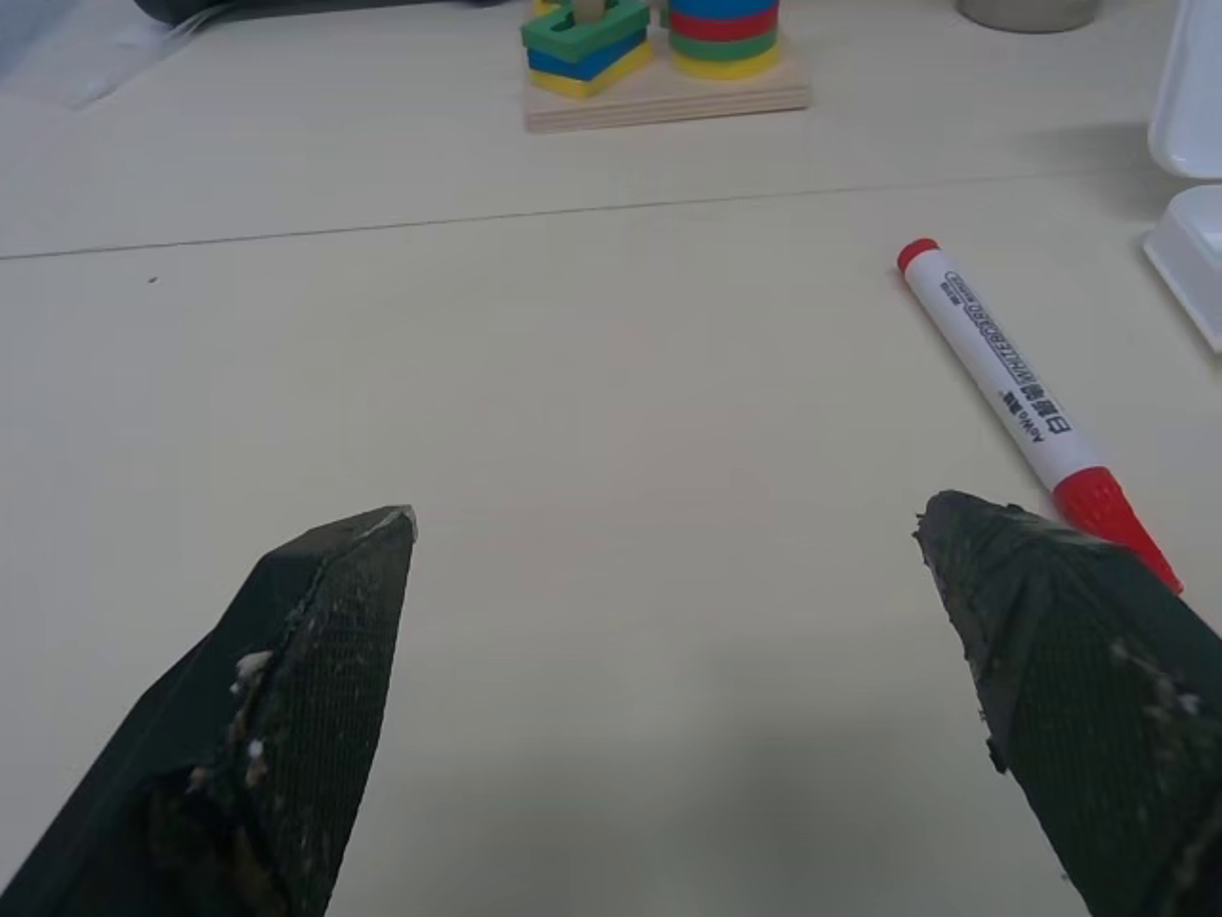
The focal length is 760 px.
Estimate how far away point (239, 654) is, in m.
0.064
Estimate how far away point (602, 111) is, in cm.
33.4
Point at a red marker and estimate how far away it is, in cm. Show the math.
Location: (1012, 392)
Edges: (1015, 441), (1060, 407)
Size in pixels = sqrt((1060 - 1015)^2 + (441 - 407)^2) = 56 px
True size: about 1.4 cm
Depth = focal length * true size / size in pixels = 760 * 1.4 / 56 = 19.0 cm
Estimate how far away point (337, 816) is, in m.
0.074
